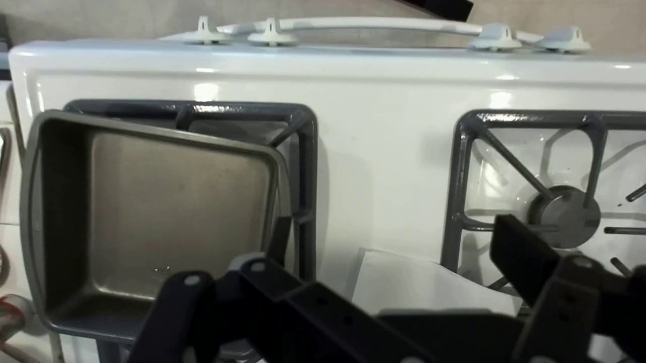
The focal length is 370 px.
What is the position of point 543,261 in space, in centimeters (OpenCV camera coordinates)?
(7.4, 2.7, 12.5)

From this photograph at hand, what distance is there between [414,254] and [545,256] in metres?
0.301

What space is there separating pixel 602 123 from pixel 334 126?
25.6 centimetres

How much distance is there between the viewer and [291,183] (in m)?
0.409

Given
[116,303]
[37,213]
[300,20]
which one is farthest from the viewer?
[300,20]

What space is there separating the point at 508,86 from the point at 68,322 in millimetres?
481

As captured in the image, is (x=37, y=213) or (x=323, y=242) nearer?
(x=37, y=213)

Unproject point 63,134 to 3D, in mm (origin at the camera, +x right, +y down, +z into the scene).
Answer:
(-234, -44, 331)

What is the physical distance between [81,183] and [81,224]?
42mm

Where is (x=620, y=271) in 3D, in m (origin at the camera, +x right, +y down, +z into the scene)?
(0.338, 0.101, 0.424)

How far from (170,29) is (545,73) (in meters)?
1.256

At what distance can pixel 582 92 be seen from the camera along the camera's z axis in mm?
363

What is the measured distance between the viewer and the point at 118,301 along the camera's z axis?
0.390 meters

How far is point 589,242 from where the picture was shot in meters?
0.418

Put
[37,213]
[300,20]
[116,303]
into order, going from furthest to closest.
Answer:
[300,20] → [116,303] → [37,213]

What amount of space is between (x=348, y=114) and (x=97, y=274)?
316mm

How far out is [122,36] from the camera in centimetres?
129.5

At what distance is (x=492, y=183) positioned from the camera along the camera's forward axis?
1.362 feet

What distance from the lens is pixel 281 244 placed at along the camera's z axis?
0.433 ft

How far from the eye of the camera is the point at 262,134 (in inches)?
15.51

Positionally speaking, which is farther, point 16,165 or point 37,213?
point 16,165

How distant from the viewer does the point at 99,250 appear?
1.278ft

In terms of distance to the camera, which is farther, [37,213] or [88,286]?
[88,286]
